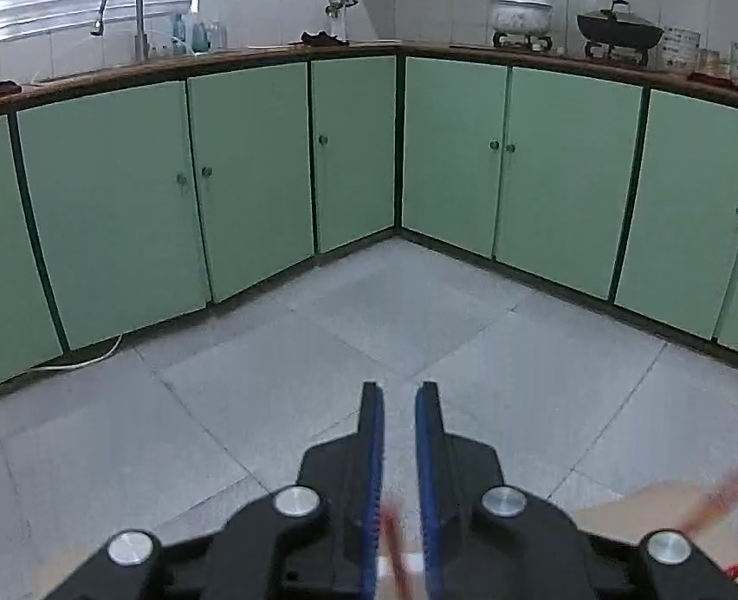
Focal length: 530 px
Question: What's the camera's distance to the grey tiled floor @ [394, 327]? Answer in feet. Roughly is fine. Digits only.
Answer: 5

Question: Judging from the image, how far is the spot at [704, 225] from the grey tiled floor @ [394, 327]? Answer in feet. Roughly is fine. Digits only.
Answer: 3

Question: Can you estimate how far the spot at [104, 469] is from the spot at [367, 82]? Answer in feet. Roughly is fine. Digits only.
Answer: 5

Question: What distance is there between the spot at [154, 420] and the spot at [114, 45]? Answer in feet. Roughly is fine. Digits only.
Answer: 4

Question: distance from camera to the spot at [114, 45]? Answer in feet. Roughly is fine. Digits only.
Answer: 5

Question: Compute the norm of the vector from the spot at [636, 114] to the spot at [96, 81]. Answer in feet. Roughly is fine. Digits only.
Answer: 5

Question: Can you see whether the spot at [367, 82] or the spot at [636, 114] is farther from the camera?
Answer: spot at [367, 82]

